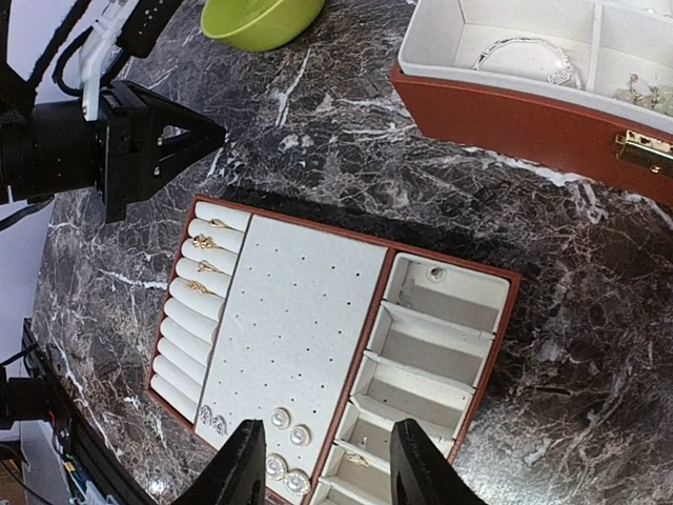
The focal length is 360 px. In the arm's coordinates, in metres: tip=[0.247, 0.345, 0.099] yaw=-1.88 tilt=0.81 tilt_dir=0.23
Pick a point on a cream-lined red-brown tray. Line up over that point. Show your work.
Cream-lined red-brown tray: pixel (328, 334)
Where the gripper would land: (409, 391)
Error right in the image: about -0.036 m
Error up in the image: about 0.030 m
Image right, in the arm's axes = (cos(yaw), sin(yaw)) = (cos(-1.88), sin(-1.88)) = (-0.304, -0.953)
Image up, in the arm's axes = (-sin(yaw), cos(yaw)) = (0.953, -0.304)
Move = error right * image right + error up * image up = -0.036 * (-0.304, -0.953) + 0.030 * (0.953, -0.304) = (0.040, 0.025) m
New position = tip + move = (0.247, 0.345) + (0.040, 0.025) = (0.287, 0.370) m
Distance to move = sqrt(0.040^2 + 0.025^2) = 0.047 m
Lined up to begin with (within 0.02 m)? 0.047 >= 0.02, so no
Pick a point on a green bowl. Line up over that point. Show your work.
Green bowl: pixel (248, 25)
Where the gripper would land: (409, 391)
Error right in the image: about -0.078 m
Error up in the image: about 0.228 m
Image right, in the arm's axes = (cos(yaw), sin(yaw)) = (cos(-1.88), sin(-1.88)) = (-0.304, -0.953)
Image up, in the arm's axes = (-sin(yaw), cos(yaw)) = (0.953, -0.304)
Move = error right * image right + error up * image up = -0.078 * (-0.304, -0.953) + 0.228 * (0.953, -0.304) = (0.241, 0.005) m
New position = tip + move = (0.247, 0.345) + (0.241, 0.005) = (0.488, 0.350) m
Distance to move = sqrt(0.241^2 + 0.005^2) = 0.241 m
Lined up to begin with (within 0.02 m)? 0.241 >= 0.02, so no
